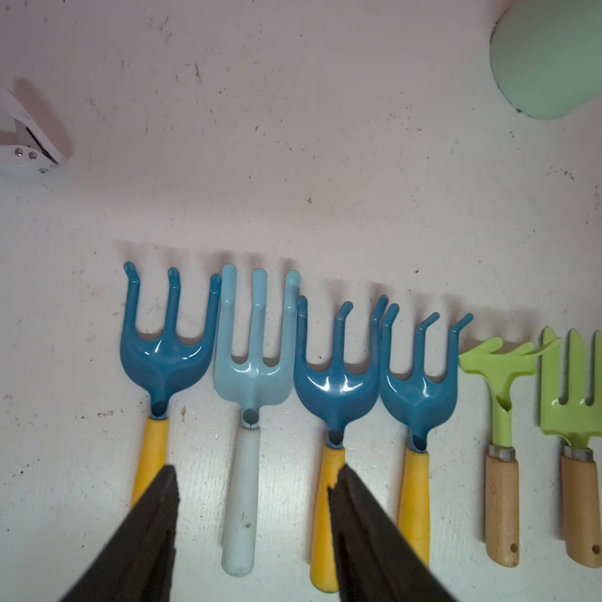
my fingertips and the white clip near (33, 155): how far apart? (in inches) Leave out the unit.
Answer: 10.2
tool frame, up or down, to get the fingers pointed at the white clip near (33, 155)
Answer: up
